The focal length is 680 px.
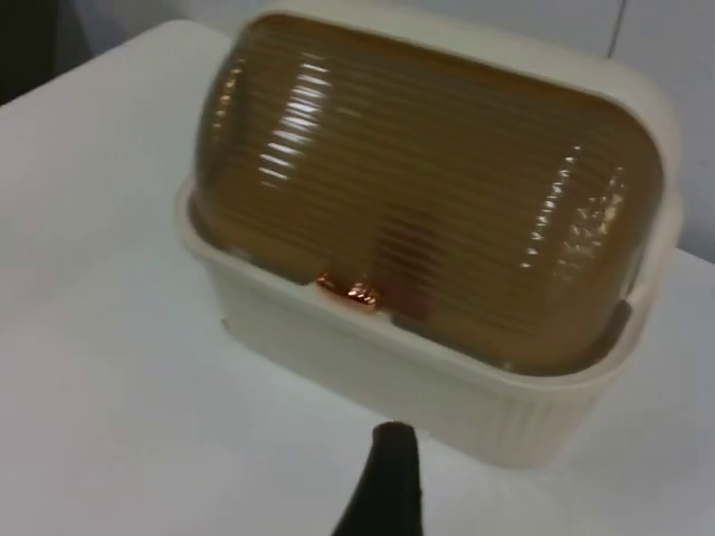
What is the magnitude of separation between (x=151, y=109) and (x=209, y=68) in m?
0.112

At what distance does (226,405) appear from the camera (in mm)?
562

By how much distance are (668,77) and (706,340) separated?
22.6cm

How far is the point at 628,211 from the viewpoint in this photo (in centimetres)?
38.7

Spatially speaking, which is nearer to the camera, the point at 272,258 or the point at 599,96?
the point at 599,96

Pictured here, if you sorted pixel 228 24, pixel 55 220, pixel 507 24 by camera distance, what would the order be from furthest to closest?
pixel 228 24
pixel 55 220
pixel 507 24

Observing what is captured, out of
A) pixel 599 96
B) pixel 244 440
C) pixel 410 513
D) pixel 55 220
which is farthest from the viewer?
pixel 55 220

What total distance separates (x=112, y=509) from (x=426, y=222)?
316 millimetres

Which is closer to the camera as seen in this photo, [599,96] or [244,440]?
[599,96]

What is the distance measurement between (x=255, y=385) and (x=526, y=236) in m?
0.284

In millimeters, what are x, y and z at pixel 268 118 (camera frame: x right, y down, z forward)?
(-57, -110, 445)

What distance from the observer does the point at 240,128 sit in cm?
45.4

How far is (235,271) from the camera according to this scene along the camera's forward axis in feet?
1.562

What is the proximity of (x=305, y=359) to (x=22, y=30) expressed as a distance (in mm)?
1106

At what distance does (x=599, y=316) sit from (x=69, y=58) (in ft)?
3.941

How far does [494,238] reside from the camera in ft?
1.294

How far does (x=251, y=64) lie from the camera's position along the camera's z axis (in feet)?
1.500

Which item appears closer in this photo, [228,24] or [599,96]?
[599,96]

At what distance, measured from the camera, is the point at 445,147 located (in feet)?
1.328

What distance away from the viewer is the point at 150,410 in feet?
1.844

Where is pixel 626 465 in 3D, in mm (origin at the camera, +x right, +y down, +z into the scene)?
(202, 133, 515)

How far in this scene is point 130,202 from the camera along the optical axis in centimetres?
73.8

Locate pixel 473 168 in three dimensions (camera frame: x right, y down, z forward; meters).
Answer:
(0.068, -0.070, 0.399)
